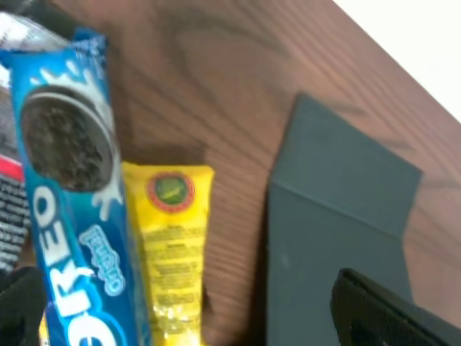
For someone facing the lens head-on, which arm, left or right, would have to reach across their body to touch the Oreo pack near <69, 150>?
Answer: Left
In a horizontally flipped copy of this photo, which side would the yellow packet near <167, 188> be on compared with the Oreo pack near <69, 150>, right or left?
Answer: Left
